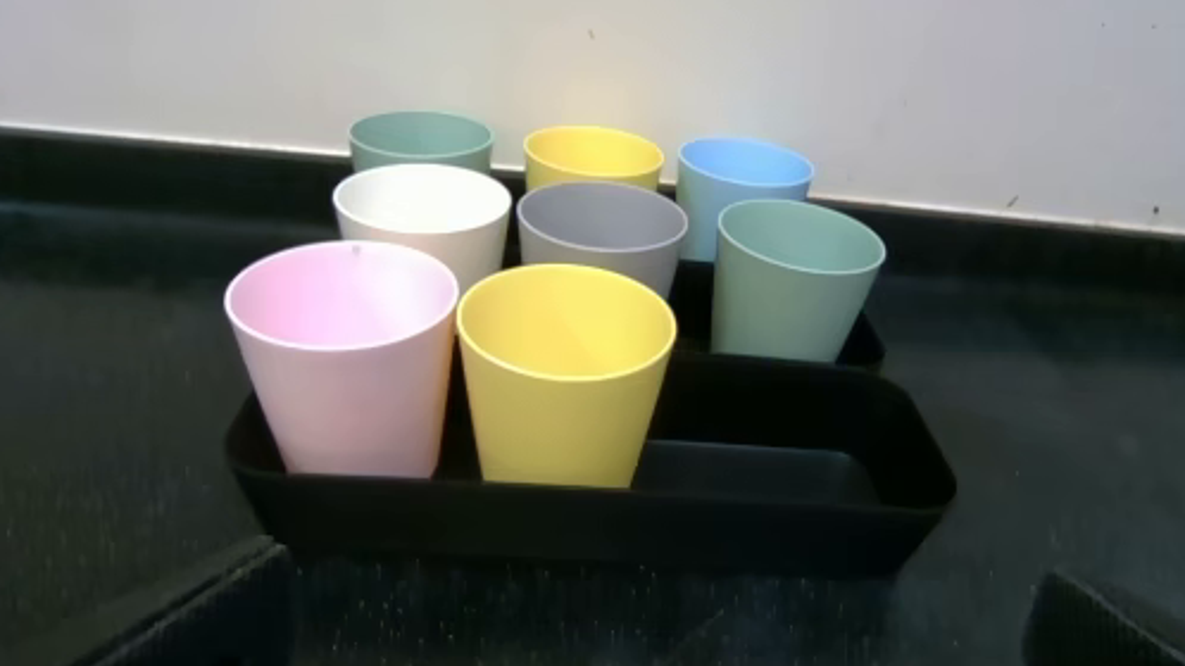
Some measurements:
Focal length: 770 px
Prompt: From the camera, which is not to the right of the other, the yellow cup at pixel [567, 327] or the pink cup at pixel [339, 305]?
(A) the yellow cup (B) the pink cup
Response: B

Prompt: If the arm is centered on the pink cup at pixel [339, 305] and needs to be centered on the yellow cup at pixel [567, 327], does it move right or left in the camera view?
(A) left (B) right
Response: B

